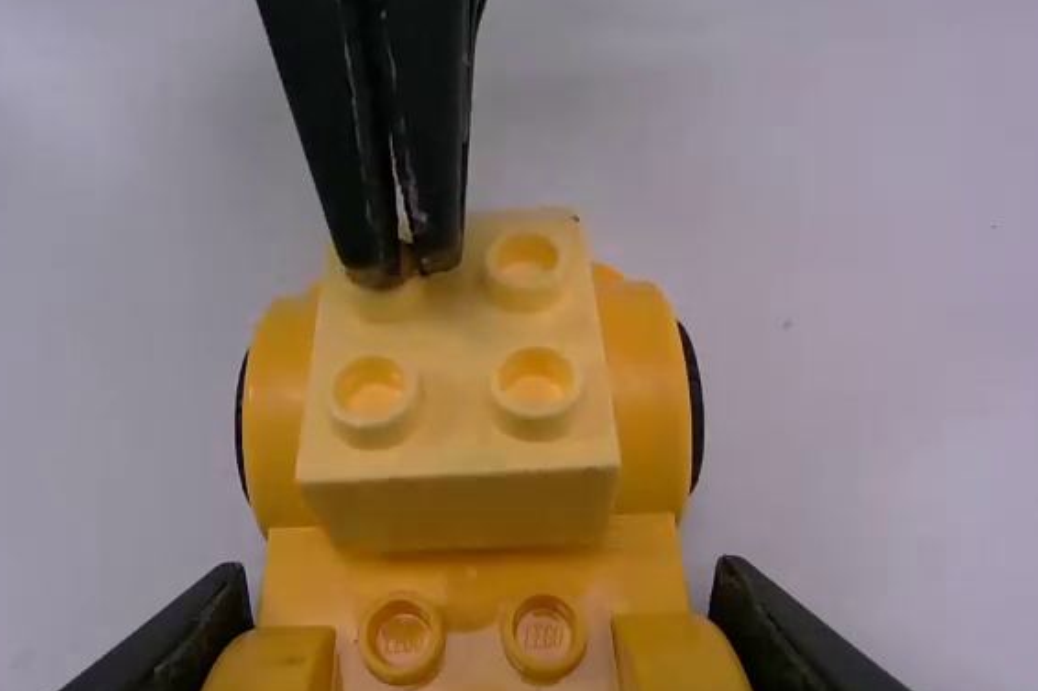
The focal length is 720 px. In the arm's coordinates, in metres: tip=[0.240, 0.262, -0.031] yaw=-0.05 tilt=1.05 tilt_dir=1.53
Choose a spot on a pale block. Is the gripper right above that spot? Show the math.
Pale block: pixel (461, 514)
Where the gripper would land: (484, 603)
Error right in the picture ≈ -0.001 m
Error up in the picture ≈ 0.003 m
Picture right, in the arm's axes = (cos(yaw), sin(yaw)) = (cos(-0.05), sin(-0.05)) = (0.999, -0.050)
Picture up, in the arm's axes = (-sin(yaw), cos(yaw)) = (0.050, 0.999)
Move = error right · picture right + error up · picture up = -0.001 · (0.999, -0.050) + 0.003 · (0.050, 0.999) = (-0.001, 0.003) m
New position = tip + move = (0.240, 0.262) + (-0.001, 0.003) = (0.239, 0.265) m
Length of the move = √((-0.001)² + 0.003²) = 0.003 m
Lined up (within 0.02 m)? 0.003 < 0.02, so yes
